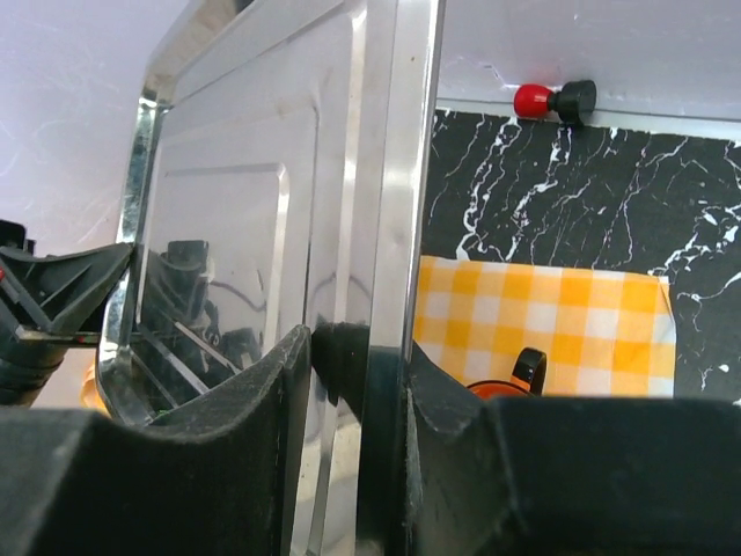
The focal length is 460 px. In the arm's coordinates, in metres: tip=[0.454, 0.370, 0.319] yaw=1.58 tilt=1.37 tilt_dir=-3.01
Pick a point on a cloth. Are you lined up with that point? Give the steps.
Cloth: at (603, 327)
Going straight down, the gripper lands at: (346, 333)
Gap right in the picture ≈ 0.076 m
Gap up in the picture ≈ 0.079 m
Picture right, in the arm's axes = (cos(yaw), sin(yaw)) = (cos(1.58), sin(1.58)) = (-0.009, 1.000)
Picture up, in the arm's axes = (-sin(yaw), cos(yaw)) = (-1.000, -0.009)
Move = gap right × picture right + gap up × picture up = 0.076 × (-0.009, 1.000) + 0.079 × (-1.000, -0.009) = (-0.080, 0.075) m
New position = tip + move = (0.454, 0.370) + (-0.080, 0.075) = (0.374, 0.445) m
Distance to move = √((-0.080)² + 0.075²) = 0.110 m
Lined up (within 0.02 m)? 0.110 ≥ 0.02, so no
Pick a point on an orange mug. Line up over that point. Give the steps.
Orange mug: at (528, 375)
Going straight down, the gripper lands at: (346, 333)
Gap right in the picture ≈ 0.019 m
Gap up in the picture ≈ 0.033 m, ignoring height (the point only appears below the landing spot because of the viewpoint)
Picture right, in the arm's axes = (cos(yaw), sin(yaw)) = (cos(1.58), sin(1.58)) = (-0.009, 1.000)
Picture up, in the arm's axes = (-sin(yaw), cos(yaw)) = (-1.000, -0.009)
Move = gap right × picture right + gap up × picture up = 0.019 × (-0.009, 1.000) + 0.033 × (-1.000, -0.009) = (-0.033, 0.019) m
New position = tip + move = (0.454, 0.370) + (-0.033, 0.019) = (0.421, 0.389) m
Distance to move = √((-0.033)² + 0.019²) = 0.038 m
Lined up before moving (within 0.02 m)? 0.038 ≥ 0.02, so no
